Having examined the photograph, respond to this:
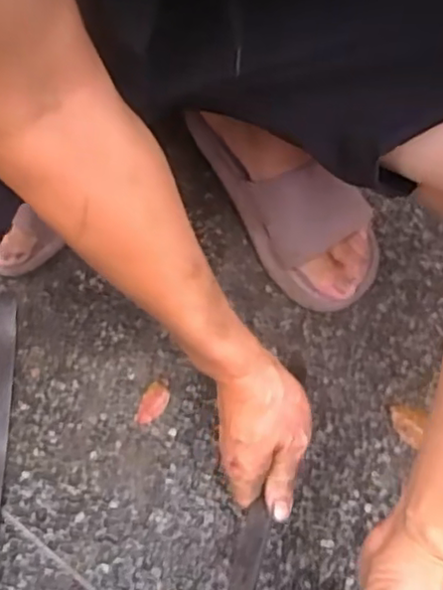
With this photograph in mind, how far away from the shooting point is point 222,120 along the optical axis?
1.904 feet

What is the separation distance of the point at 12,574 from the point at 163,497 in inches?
5.60

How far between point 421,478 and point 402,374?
0.243m

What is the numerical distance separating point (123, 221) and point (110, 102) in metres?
0.066

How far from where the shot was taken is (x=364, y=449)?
569 mm

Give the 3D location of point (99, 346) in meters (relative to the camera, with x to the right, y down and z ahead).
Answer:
(-0.116, 0.049, 0.584)

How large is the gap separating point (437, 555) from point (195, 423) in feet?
0.831

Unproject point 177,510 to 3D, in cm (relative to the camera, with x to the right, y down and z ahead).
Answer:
(-3.9, 18.5, 53.2)

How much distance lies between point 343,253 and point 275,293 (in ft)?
0.232

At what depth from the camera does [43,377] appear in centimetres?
56.6

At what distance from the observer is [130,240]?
37.6 cm

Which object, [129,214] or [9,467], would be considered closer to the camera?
[129,214]

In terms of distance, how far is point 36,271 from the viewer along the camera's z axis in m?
0.602

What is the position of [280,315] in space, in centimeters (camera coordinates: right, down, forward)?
(5.2, 2.1, 61.1)

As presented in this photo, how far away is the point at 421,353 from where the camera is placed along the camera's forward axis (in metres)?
0.611

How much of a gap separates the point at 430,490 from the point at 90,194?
247mm

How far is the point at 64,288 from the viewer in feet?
1.970

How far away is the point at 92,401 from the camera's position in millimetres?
562

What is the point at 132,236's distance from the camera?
375mm

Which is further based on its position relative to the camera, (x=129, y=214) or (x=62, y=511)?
(x=62, y=511)
